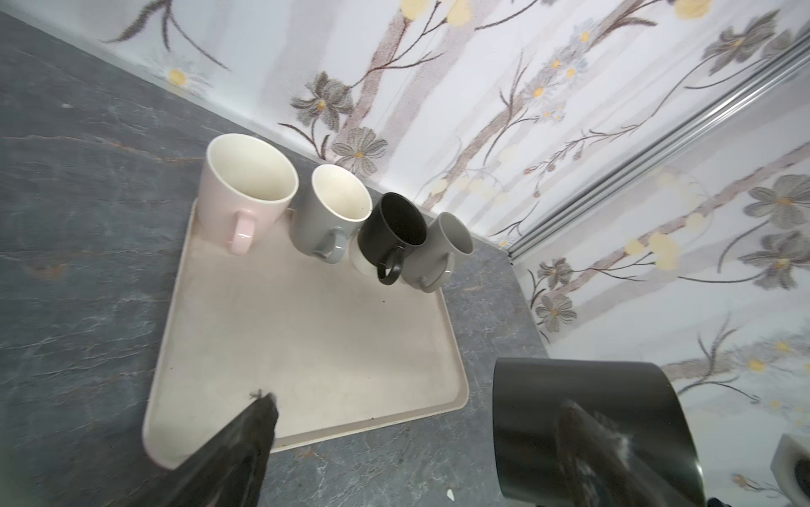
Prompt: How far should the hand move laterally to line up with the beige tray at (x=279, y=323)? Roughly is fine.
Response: 15 cm to the left

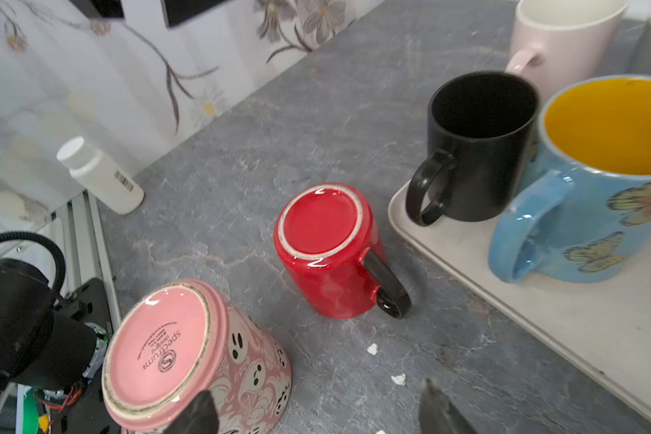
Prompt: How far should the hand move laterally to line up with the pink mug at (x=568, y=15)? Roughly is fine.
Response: 24 cm to the right

